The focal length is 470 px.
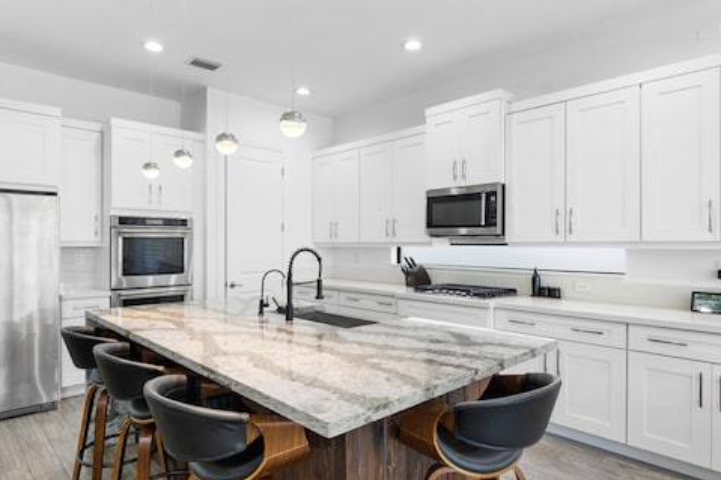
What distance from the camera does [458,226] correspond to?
13.2 feet

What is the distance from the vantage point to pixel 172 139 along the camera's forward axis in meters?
4.68

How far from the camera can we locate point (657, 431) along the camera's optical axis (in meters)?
2.80

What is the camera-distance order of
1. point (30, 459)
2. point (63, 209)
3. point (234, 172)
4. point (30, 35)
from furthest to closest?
point (234, 172), point (63, 209), point (30, 35), point (30, 459)

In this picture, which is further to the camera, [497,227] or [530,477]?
[497,227]

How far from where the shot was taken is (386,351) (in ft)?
6.25

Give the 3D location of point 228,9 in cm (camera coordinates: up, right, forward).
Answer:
(157, -90, 320)

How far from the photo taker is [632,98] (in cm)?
312

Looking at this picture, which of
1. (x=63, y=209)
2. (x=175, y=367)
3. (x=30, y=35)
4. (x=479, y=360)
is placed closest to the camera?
(x=479, y=360)

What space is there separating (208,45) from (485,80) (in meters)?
2.43

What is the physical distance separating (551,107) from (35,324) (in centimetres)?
437

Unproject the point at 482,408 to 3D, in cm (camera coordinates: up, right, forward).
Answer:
(-51, 37, 145)

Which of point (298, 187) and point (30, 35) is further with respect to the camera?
point (298, 187)

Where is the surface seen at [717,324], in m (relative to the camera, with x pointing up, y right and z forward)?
(-0.46, 1.95, 2.60)

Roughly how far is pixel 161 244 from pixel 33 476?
7.40 ft

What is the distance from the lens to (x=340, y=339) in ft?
7.00

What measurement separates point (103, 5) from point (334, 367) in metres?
2.98

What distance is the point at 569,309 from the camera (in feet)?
10.4

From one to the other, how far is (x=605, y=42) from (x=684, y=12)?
505mm

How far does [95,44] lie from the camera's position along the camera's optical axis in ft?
12.4

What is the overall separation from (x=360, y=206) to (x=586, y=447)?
3074mm

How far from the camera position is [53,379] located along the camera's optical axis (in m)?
3.90
